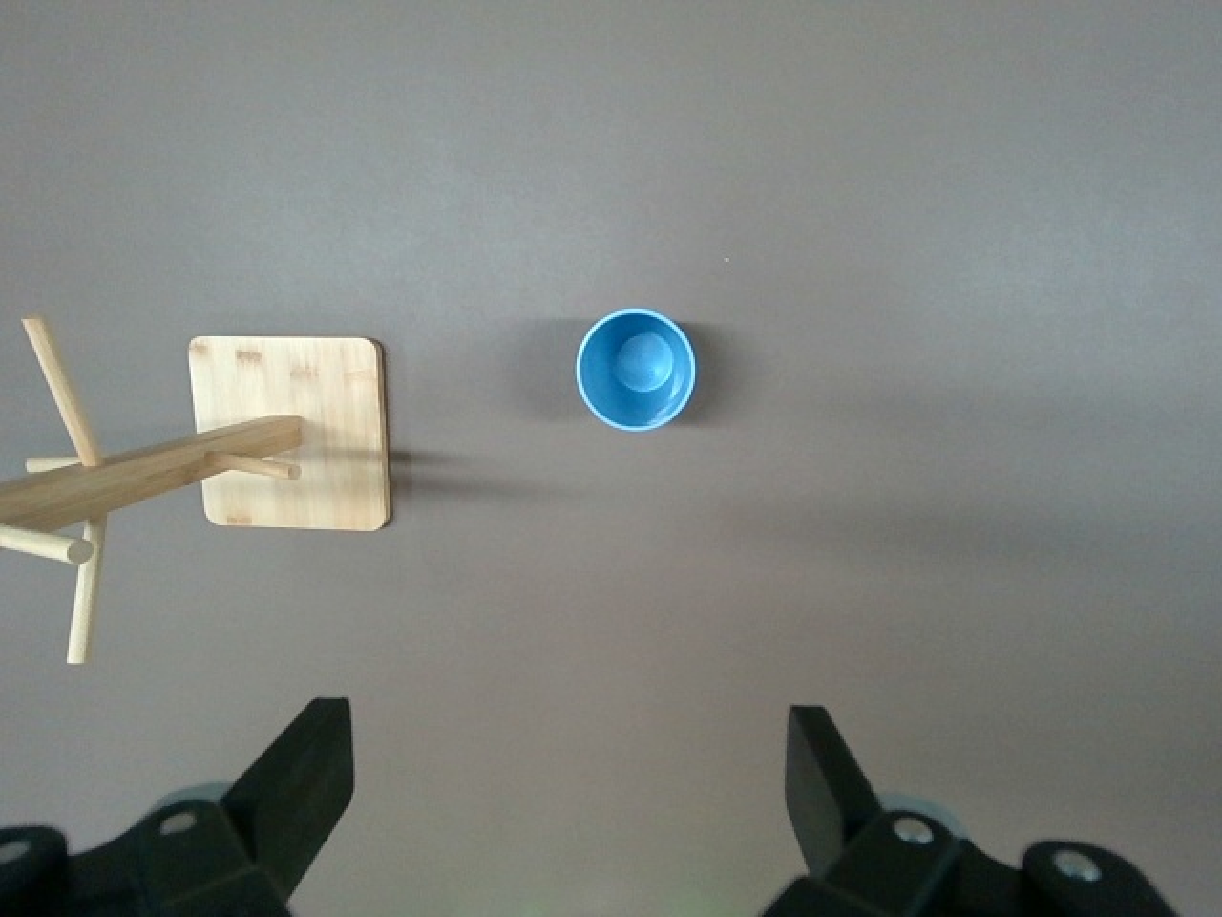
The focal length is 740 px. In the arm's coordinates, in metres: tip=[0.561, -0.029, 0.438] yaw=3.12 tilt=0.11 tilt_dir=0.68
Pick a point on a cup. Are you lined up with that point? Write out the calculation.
Cup: pixel (638, 369)
Spot straight below the gripper: (649, 457)
Gap right in the image ≈ -0.007 m
Gap up in the image ≈ 0.071 m
Image right, in the arm's axes = (cos(yaw), sin(yaw)) = (cos(3.12), sin(3.12)) = (-1.000, 0.022)
Image up, in the arm's axes = (-sin(yaw), cos(yaw)) = (-0.022, -1.000)
Move = gap right × image right + gap up × image up = -0.007 × (-1.000, 0.022) + 0.071 × (-0.022, -1.000) = (0.005, -0.071) m
New position = tip + move = (0.561, -0.029) + (0.005, -0.071) = (0.566, -0.100) m
Length of the move = √(0.005² + (-0.071)²) = 0.071 m
Lined up (within 0.02 m)? 0.071 ≥ 0.02, so no
